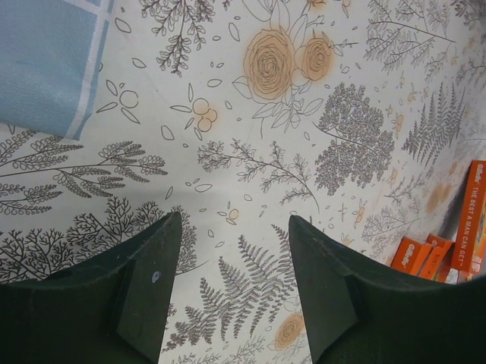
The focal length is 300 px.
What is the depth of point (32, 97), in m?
0.100
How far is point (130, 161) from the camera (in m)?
0.141
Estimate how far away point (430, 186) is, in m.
0.390
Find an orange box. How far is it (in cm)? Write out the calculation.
Location: (412, 253)
Endpoints: (397, 250), (423, 261)
Span in pixels = sqrt((423 - 397)**2 + (261 - 250)**2) = 28 px
Physical span ~ 3.6 cm
Depth = focal length * physical span / span in pixels = 300 * 3.6 / 28 = 38.6 cm
